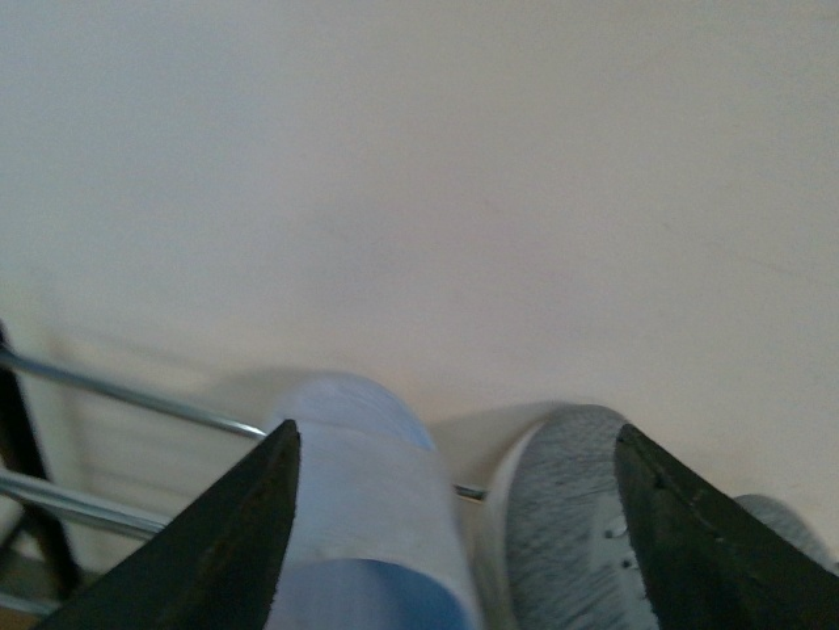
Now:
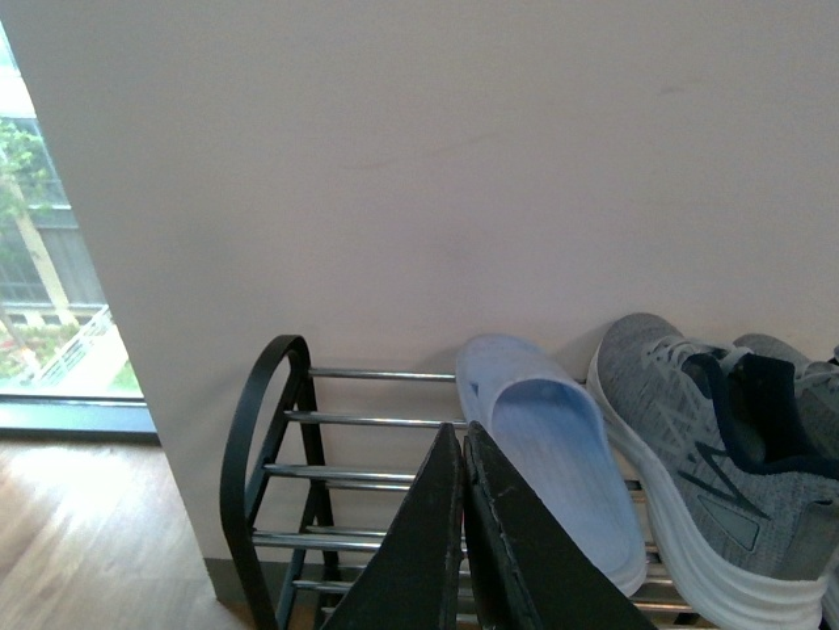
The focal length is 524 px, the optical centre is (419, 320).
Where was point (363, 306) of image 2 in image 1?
[127, 269]
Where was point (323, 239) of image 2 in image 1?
[40, 117]
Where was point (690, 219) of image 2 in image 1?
[745, 286]
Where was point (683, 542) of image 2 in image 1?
out of view
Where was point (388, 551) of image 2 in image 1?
on the gripper
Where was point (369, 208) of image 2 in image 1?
[139, 77]
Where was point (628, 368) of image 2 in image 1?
[562, 546]
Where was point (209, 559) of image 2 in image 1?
out of view
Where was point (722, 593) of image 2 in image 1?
out of view
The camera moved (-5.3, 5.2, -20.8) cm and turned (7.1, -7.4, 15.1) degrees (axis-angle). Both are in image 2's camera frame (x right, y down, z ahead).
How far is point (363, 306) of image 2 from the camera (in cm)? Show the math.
In image 1: (127, 269)
Lens distortion: small
With the camera's turn undone = (127, 269) rotated by (-7.1, 7.4, -15.1) degrees = (214, 399)
Shift in x = 214 - 363 = -149 px
Pixels from centre = 214 - 419 = -205 px
Depth = (focal length * move right - pixels from centre * move ahead) / shift = (524 * (-5.3) - (-205) * (-20.8)) / (-149) = (-2777.2 - 4264) / (-149) = -7041.2 / (-149) = 47.3 cm
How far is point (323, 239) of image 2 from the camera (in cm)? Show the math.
In image 1: (40, 117)
Lens distortion: small
With the camera's turn undone = (40, 117) rotated by (-7.1, 7.4, -15.1) degrees = (116, 286)
Shift in x = 116 - 323 = -207 px
Pixels from centre = 116 - 419 = -303 px
Depth = (focal length * move right - pixels from centre * move ahead) / shift = (524 * (-5.3) - (-303) * (-20.8)) / (-207) = (-2777.2 - 6302.4) / (-207) = -9079.6 / (-207) = 43.9 cm
